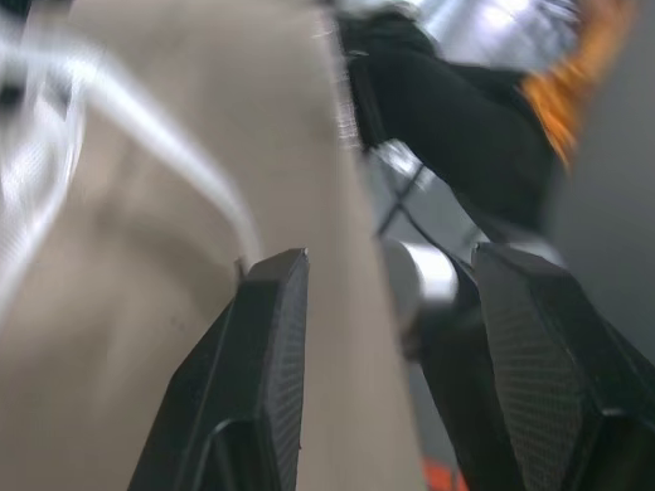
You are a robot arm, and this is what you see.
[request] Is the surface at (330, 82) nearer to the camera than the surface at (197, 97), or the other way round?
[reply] the surface at (197, 97)
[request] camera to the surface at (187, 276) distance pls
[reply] about 17.2 cm
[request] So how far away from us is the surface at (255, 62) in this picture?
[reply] about 27.9 cm
